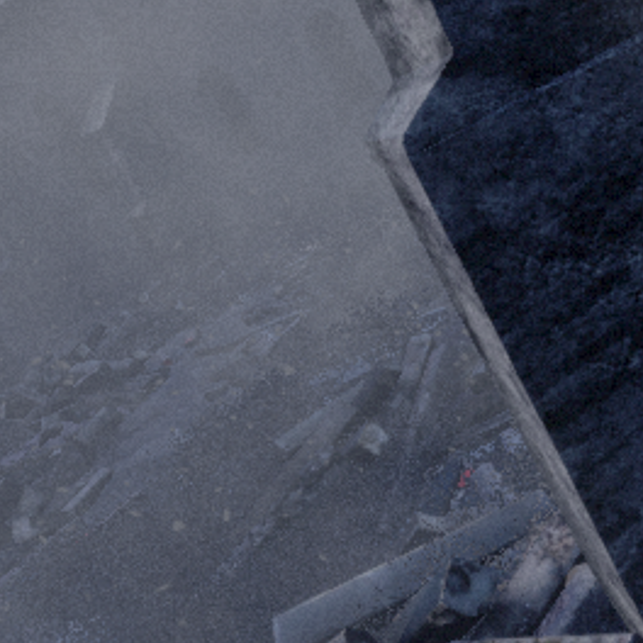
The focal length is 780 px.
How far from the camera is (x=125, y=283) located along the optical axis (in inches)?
771

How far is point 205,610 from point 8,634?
2.68 m

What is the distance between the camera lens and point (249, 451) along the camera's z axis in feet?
20.5

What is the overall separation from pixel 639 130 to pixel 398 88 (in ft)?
2.33

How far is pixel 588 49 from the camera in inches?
70.9

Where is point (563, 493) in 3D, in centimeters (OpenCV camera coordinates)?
(73, 51, 231)

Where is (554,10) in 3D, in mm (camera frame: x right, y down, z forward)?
(568, -761, 1768)

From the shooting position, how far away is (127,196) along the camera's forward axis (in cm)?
1683

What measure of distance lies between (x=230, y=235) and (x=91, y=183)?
369cm

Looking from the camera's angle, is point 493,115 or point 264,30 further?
point 264,30

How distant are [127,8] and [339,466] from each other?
14.4m

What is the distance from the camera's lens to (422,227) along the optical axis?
2214 millimetres

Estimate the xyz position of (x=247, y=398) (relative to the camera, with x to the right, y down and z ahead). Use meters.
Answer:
(-0.60, 0.64, 7.30)

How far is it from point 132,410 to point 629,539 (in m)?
9.24

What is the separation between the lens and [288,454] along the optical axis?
5.67 meters

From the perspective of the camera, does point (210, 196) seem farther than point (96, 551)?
Yes

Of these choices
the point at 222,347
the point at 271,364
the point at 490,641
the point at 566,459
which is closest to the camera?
the point at 566,459

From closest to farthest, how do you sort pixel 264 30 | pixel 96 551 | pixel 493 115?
pixel 493 115 → pixel 96 551 → pixel 264 30

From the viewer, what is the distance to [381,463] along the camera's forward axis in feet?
16.3

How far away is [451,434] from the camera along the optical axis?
5378 millimetres

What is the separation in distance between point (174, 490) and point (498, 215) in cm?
514

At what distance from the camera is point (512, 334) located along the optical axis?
6.24 feet

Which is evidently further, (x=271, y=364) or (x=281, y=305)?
(x=281, y=305)
